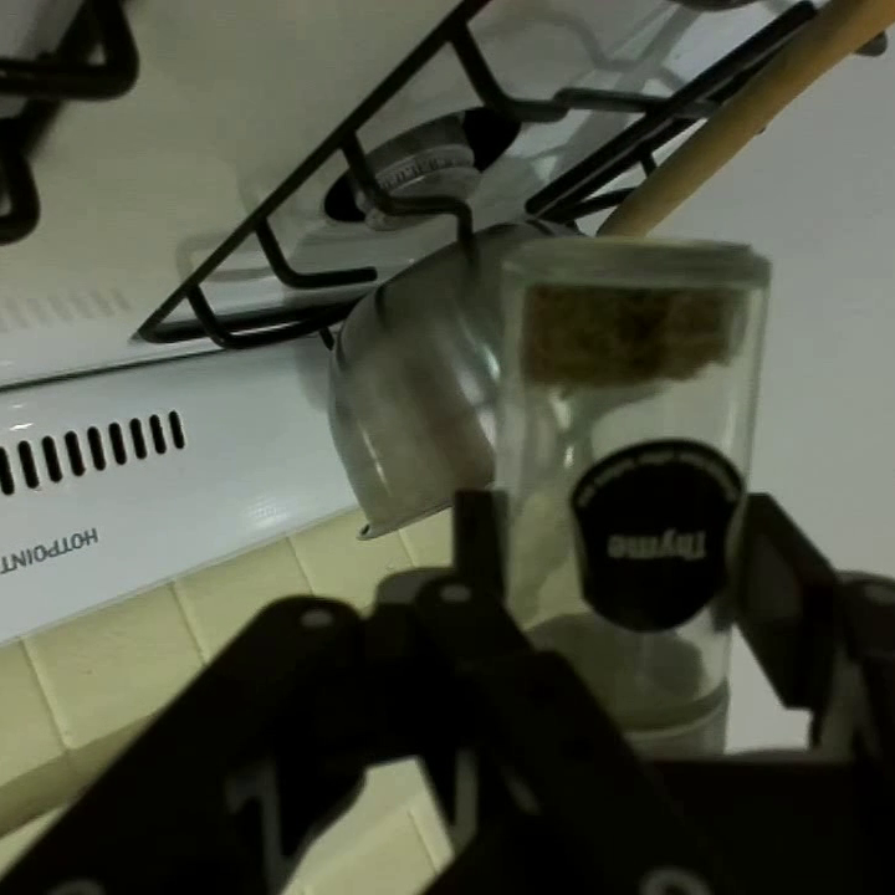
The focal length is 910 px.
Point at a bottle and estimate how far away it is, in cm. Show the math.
Position in the image: (637, 312)
Edges: (502, 489), (742, 503)
Apparent span = √((742 - 502)² + (503 - 489)²) = 240 px
Real span ≈ 3.8 cm
Depth = focal length × real span / apparent span = 910 × 3.8 / 240 = 14.4 cm
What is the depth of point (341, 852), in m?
0.49
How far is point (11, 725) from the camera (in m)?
0.43
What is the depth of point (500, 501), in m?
0.15
